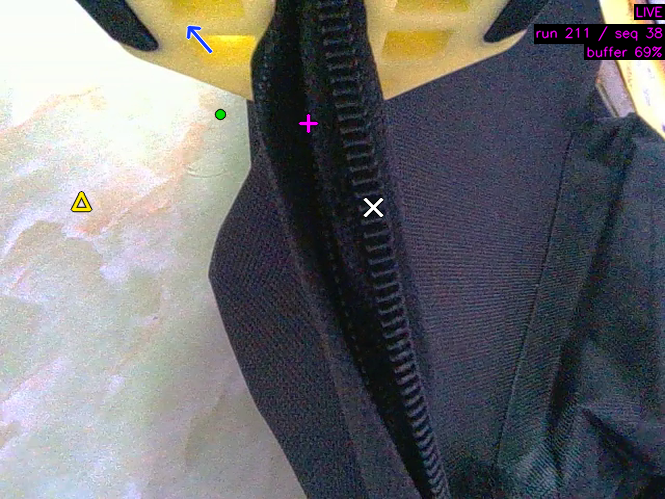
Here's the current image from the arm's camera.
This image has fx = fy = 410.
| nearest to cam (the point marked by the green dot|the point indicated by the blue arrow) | point indicated by the blue arrow |
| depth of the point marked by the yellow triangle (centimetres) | 11 |
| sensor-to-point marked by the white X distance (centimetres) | 7 |
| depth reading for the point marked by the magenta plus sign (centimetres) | 7 |
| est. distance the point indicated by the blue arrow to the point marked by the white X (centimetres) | 4 |
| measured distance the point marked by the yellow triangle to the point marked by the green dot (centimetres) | 5 |
